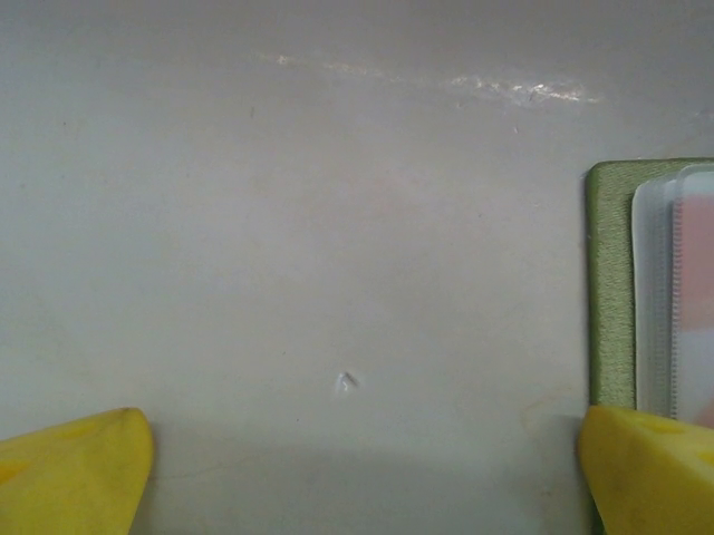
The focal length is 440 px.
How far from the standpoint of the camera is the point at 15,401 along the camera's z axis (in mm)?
101

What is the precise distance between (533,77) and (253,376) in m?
0.095

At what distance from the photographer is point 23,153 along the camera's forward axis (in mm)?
105

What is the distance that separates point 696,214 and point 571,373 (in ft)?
0.148

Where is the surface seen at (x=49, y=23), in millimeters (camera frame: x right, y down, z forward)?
(-76, -60, 107)

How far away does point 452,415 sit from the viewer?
0.320 feet

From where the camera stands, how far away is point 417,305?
0.099 m

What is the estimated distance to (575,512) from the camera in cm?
9.5

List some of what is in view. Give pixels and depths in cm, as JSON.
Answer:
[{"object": "card holder", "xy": [607, 290], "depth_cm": 9.7}]

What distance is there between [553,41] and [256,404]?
0.358ft

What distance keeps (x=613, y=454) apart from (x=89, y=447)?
95mm

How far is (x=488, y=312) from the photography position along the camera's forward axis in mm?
99

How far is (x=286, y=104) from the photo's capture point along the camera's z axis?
0.339ft

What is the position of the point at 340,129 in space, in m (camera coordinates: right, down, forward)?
(-0.004, -0.032, 0.103)

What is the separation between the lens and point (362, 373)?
0.099 meters
